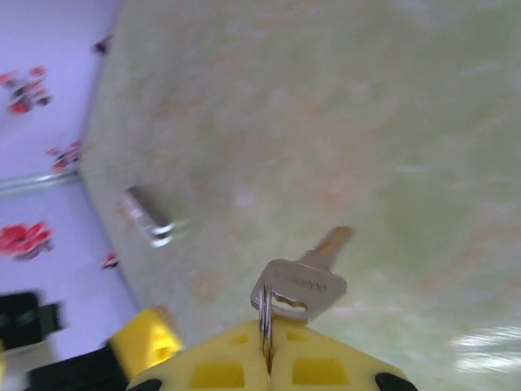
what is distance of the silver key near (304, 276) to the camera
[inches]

4.3

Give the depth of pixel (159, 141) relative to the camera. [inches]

18.4

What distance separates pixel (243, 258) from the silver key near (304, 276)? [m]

0.290

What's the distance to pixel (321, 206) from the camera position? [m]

0.292

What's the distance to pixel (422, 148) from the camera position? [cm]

22.0

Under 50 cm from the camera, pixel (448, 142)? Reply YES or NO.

YES

